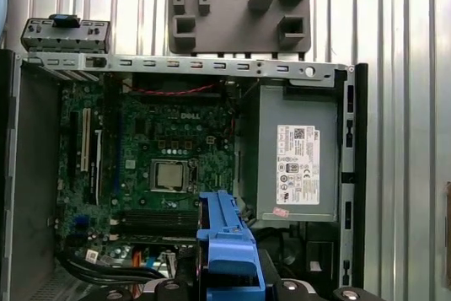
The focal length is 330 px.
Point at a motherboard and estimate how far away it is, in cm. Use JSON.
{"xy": [140, 153], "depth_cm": 46.2}
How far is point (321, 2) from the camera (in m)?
0.496
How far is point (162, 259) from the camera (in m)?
0.433
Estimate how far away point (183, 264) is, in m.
0.134
